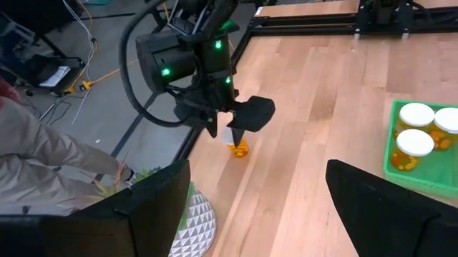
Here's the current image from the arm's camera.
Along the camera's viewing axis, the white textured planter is 364 millimetres out.
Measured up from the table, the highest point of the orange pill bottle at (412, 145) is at 70 millimetres.
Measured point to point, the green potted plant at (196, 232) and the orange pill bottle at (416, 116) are 401 millimetres apart.
